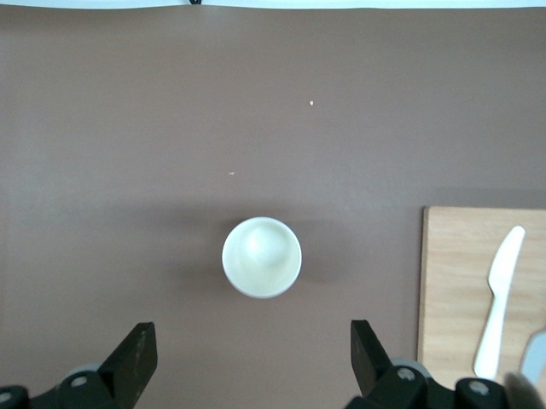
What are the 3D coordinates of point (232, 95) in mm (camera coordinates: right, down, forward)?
(-52, -134, 400)

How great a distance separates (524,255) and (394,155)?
0.590 ft

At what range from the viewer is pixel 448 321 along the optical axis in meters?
0.369

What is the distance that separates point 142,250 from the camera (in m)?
0.404

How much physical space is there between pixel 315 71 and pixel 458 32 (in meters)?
0.173

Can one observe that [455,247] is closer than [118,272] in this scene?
Yes

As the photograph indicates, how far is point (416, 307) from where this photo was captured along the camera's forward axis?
0.385 meters

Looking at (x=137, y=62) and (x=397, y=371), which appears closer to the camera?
(x=397, y=371)

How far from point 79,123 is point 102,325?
253mm

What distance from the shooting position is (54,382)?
40.8 cm

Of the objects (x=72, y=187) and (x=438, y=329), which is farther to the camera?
(x=72, y=187)

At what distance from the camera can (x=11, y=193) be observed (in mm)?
413

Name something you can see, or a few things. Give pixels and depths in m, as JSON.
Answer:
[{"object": "white plastic knife", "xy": [499, 298], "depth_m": 0.364}]

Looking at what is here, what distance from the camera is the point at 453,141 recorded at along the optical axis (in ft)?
1.260

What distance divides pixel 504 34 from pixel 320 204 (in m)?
0.292

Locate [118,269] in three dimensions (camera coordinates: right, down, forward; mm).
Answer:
(-194, 79, 405)

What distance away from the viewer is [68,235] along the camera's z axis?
0.409 m

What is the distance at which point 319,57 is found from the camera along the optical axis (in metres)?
0.394
